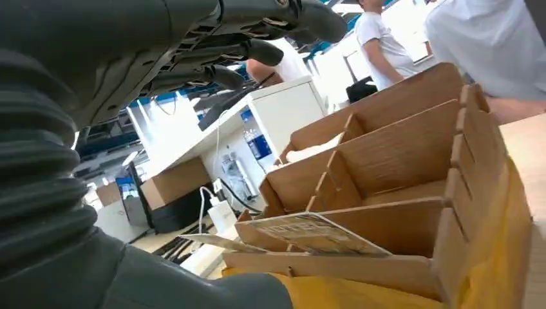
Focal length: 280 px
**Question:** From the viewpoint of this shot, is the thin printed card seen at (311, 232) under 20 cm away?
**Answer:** yep

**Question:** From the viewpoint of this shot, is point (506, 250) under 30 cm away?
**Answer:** yep

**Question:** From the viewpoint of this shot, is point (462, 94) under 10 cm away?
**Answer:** nope

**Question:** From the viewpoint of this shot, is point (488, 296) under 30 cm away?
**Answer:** yep

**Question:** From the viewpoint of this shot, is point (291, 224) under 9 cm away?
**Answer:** nope

